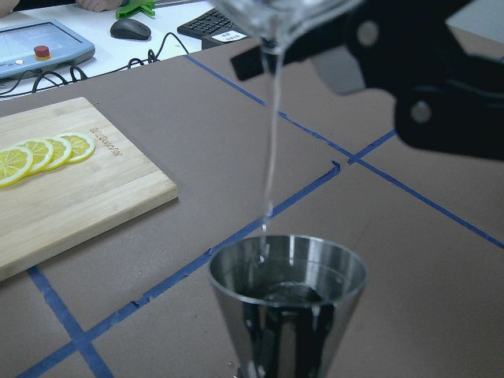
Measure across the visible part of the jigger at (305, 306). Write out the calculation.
True size: about 4.0 cm
Endpoints: (220, 306), (356, 306)
Size in pixels = 356 - 220 = 136 px
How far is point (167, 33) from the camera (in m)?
1.028
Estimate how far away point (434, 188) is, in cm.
48.2
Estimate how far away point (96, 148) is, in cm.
44.1
